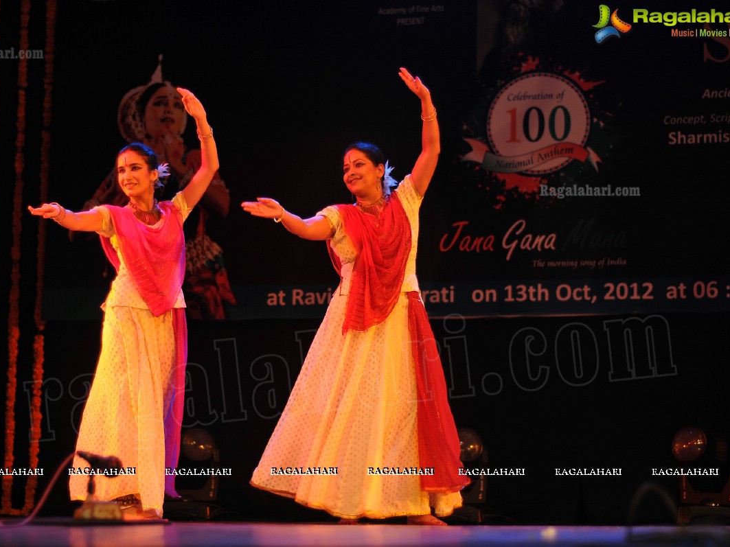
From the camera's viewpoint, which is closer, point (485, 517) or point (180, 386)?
point (180, 386)

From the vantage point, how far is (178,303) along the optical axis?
4.21m

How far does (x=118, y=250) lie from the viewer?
4.16 m

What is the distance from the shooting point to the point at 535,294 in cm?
512

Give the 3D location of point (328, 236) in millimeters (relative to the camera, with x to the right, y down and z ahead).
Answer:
(-149, -152, 4072)

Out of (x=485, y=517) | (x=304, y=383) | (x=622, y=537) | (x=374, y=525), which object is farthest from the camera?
(x=485, y=517)

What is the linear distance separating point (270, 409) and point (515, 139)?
6.54ft

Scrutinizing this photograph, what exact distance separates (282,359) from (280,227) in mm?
740

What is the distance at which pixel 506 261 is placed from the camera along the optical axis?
517 cm

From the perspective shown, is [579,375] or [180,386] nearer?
[180,386]

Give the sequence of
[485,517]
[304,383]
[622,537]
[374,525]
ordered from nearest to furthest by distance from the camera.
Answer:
[622,537], [374,525], [304,383], [485,517]

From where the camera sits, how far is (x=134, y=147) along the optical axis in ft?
13.8

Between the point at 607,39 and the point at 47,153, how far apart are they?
312cm

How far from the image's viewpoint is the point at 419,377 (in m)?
3.99

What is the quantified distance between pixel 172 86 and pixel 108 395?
2.19 meters

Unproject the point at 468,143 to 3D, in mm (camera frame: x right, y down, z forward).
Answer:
(547, -689, 5253)

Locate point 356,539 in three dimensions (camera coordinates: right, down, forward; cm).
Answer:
(-2, 68, 255)

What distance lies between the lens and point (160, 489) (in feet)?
12.9

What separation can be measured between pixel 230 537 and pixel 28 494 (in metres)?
3.32

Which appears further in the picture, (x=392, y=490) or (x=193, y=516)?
(x=193, y=516)

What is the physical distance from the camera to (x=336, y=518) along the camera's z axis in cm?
502

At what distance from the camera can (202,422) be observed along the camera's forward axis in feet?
18.2

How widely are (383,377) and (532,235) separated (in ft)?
5.14
